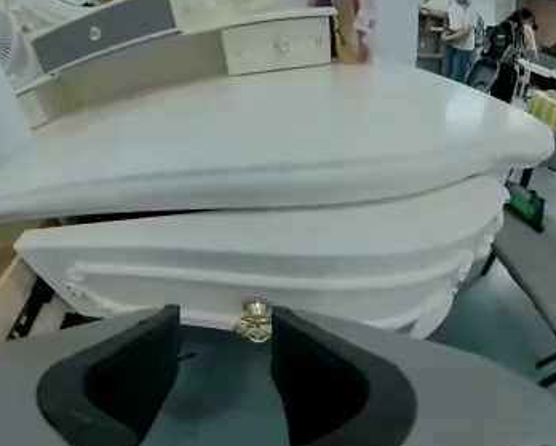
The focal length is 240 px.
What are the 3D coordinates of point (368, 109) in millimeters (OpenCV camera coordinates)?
(83, -96, 200)

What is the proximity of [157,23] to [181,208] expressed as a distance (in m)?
0.302

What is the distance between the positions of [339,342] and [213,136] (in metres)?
0.158

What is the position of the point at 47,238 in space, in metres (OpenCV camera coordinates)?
(-0.180, 0.019, 0.138)

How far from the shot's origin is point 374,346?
78 millimetres

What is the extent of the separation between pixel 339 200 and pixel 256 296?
7.7 centimetres

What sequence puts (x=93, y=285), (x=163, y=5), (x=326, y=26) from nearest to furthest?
(x=93, y=285) → (x=163, y=5) → (x=326, y=26)

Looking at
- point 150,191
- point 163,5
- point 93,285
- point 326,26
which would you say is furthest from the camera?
point 326,26

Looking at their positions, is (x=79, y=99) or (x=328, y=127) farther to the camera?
(x=79, y=99)

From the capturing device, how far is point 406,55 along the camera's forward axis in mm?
482

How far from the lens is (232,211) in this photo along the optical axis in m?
0.149

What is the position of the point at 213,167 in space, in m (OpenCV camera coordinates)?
(-0.038, -0.033, 0.137)

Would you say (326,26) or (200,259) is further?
(326,26)

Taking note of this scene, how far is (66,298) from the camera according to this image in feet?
0.575

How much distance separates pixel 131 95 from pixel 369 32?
43.3 cm

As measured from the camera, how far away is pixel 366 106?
8.14 inches

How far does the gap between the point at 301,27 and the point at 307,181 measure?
31.9 cm

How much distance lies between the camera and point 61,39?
0.203 m

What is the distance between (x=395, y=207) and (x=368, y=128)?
63 millimetres

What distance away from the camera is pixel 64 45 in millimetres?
212

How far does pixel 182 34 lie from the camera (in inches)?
10.63

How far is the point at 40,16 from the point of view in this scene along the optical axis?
235 millimetres

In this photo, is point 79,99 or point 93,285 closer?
point 93,285
